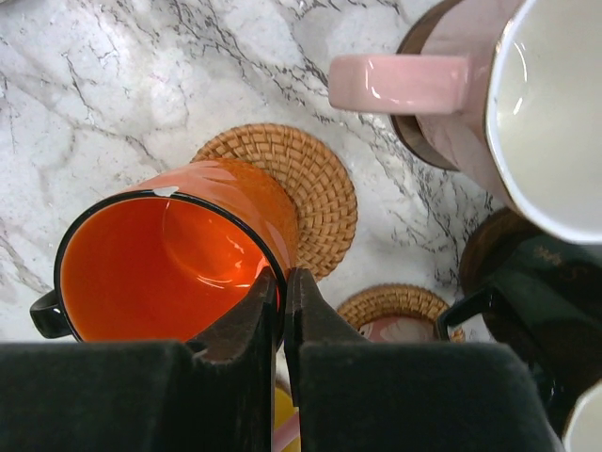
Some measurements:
The spot at pixel (227, 303) has a depth from the camera of 19.6 cm.
The spot at pixel (550, 242) lies at roughly 18.8 cm from the camera.
Along the camera's viewing axis, the spot at pixel (288, 42) is 19.0 cm out.
